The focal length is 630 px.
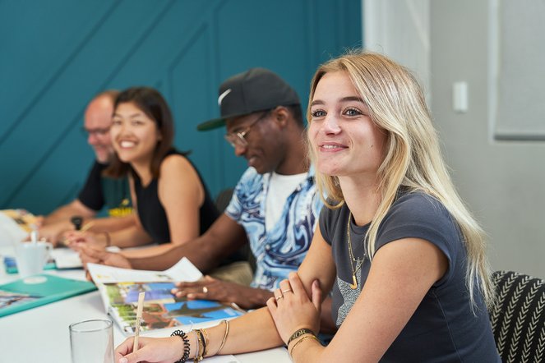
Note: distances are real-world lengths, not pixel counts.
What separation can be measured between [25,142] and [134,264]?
6.02ft

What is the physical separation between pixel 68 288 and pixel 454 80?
2085 mm

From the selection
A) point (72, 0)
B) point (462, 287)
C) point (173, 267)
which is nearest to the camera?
point (462, 287)

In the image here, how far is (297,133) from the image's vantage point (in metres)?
2.00

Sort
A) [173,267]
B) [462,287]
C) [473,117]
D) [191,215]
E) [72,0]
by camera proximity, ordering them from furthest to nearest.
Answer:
[72,0] → [473,117] → [191,215] → [173,267] → [462,287]

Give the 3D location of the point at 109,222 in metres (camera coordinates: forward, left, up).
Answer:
(2.90, 0.74, -0.19)

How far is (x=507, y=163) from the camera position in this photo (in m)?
2.78

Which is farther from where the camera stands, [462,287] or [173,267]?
[173,267]

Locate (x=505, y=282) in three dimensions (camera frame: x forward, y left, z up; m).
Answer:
(1.41, -0.52, -0.22)

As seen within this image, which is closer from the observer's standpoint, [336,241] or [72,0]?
[336,241]

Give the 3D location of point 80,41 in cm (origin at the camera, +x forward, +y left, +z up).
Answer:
(360, 109, 79)

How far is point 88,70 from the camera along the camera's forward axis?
3625 millimetres

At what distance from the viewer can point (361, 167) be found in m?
1.25

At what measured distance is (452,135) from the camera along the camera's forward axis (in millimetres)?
3115

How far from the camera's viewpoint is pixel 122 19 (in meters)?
3.68

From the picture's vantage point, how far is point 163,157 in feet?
8.34

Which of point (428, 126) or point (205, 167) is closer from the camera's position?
point (428, 126)

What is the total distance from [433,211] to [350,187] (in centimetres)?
23

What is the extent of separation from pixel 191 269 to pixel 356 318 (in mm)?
863

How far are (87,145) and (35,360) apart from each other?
248cm

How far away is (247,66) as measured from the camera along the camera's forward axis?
13.0 feet

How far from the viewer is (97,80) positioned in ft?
12.0

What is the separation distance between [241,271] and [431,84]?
155 centimetres
